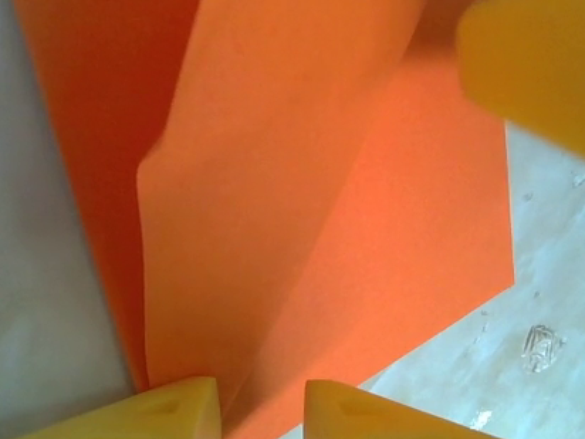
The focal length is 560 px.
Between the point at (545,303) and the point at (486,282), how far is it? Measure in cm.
approx. 3.1 cm
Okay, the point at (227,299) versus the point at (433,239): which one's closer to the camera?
the point at (227,299)
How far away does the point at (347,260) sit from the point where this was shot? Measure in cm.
approx. 10.8 cm
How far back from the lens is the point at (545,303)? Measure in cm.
approx. 15.7 cm
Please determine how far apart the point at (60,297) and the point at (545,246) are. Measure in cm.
approx. 12.3 cm
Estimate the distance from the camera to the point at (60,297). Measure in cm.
approx. 7.8 cm
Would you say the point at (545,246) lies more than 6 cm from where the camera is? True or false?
true
